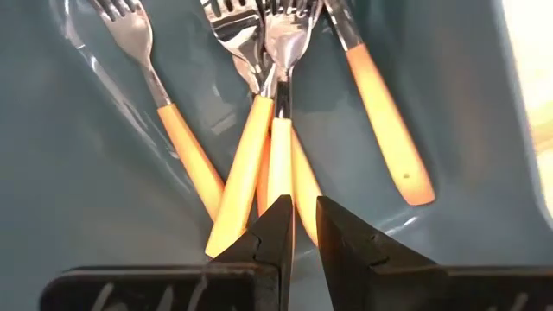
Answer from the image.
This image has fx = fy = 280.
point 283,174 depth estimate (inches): 6.0
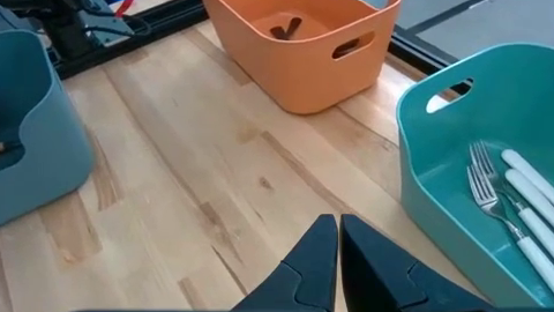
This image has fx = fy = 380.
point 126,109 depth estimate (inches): 21.1
